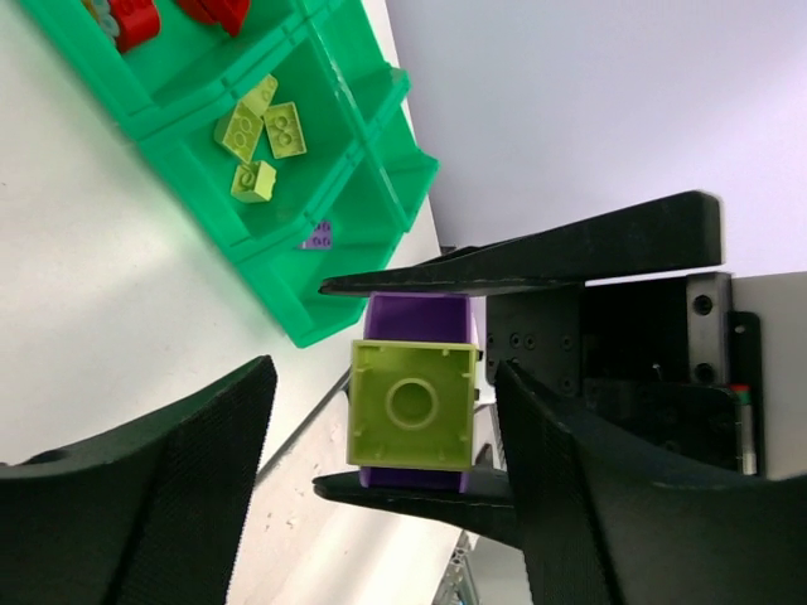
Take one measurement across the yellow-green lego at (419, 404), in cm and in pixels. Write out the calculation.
True size ≈ 3.6 cm
Endpoints: (350, 402), (472, 407)
Size in pixels = √((472 − 350)² + (407 − 402)²) = 122 px
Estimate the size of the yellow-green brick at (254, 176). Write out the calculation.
True size ≈ 3.8 cm
Endpoints: (248, 202), (259, 160)
Size in pixels = √((259 − 248)² + (202 − 160)²) = 43 px
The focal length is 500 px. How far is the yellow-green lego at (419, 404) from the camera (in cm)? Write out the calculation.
Depth = focal length × true size / size in pixels = 500 × 3.6 / 122 = 14.8 cm
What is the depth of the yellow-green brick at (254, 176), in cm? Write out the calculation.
Depth = focal length × true size / size in pixels = 500 × 3.8 / 43 = 44.2 cm
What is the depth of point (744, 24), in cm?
55.6
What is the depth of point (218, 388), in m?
0.113
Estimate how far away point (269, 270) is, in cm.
43.8
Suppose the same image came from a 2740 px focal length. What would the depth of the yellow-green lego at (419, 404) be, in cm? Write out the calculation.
Depth = focal length × true size / size in pixels = 2740 × 3.6 / 122 = 80.9 cm
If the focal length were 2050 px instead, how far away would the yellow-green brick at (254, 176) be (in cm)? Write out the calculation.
Depth = focal length × true size / size in pixels = 2050 × 3.8 / 43 = 181.2 cm
